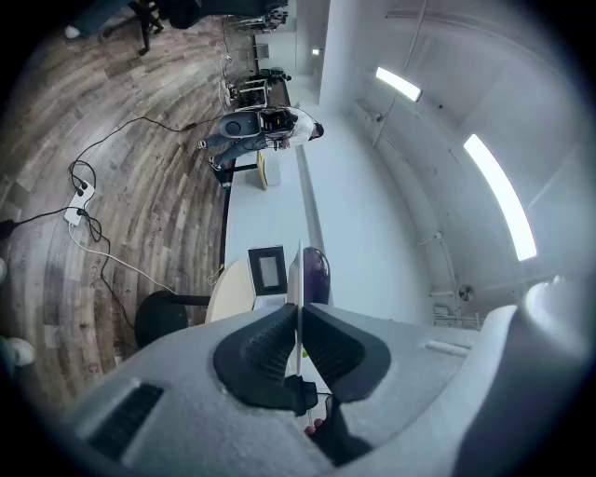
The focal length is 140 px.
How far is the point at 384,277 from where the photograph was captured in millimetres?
1683

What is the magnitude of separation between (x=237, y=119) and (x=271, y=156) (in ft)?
2.794

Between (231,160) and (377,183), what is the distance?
281.5cm

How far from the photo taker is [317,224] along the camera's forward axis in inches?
82.14

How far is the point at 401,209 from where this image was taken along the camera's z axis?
2.068 meters

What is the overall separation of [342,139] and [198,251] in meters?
3.360

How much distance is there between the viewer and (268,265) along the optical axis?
936 millimetres

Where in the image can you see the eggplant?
[317, 273]

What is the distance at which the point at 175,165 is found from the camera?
1032mm

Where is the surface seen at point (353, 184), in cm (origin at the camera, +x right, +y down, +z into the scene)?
(91.5, -85.8, 219.8)

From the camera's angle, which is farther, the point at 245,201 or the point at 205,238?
the point at 245,201

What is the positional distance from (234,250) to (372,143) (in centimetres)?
359.9

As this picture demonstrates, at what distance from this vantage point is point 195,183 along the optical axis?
54.30 inches

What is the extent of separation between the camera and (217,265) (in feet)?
5.841

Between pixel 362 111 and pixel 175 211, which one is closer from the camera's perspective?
pixel 175 211

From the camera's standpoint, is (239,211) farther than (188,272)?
Yes

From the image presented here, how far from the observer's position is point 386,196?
84.46 inches

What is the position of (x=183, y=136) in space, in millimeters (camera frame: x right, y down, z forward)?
(-1246, -1082, 1077)
